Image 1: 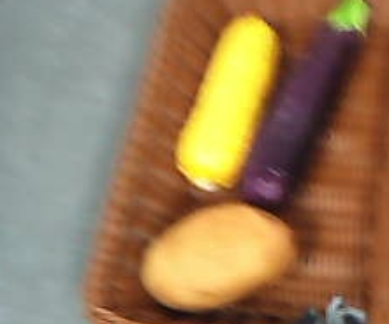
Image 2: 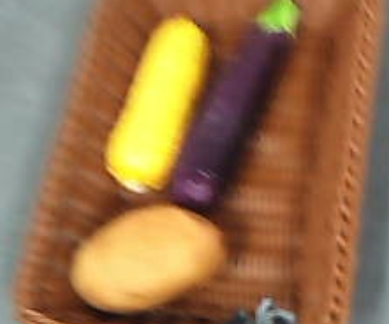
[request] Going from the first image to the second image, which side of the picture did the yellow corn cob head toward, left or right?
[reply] left
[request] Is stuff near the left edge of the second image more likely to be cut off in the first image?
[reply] no
